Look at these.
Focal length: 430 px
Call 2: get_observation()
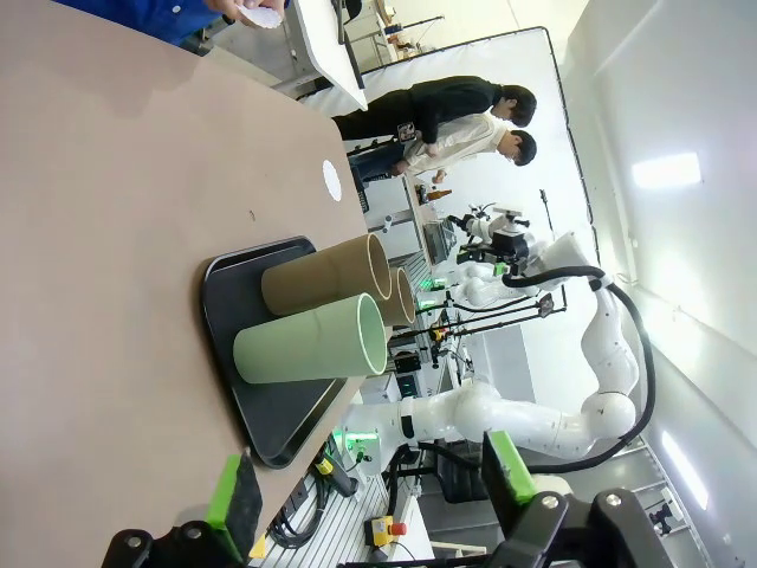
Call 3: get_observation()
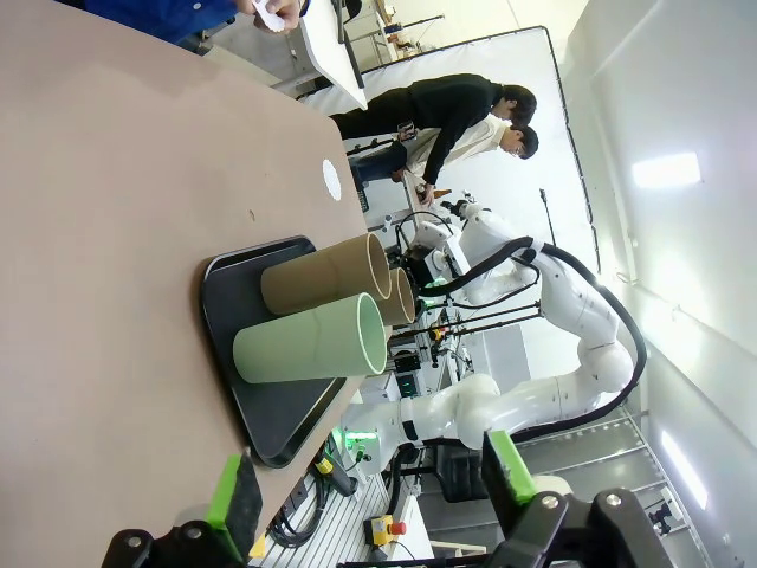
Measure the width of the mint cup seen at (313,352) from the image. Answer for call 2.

A gripper closing on the mint cup seen at (313,352) needs an opening of about 7.2 centimetres.

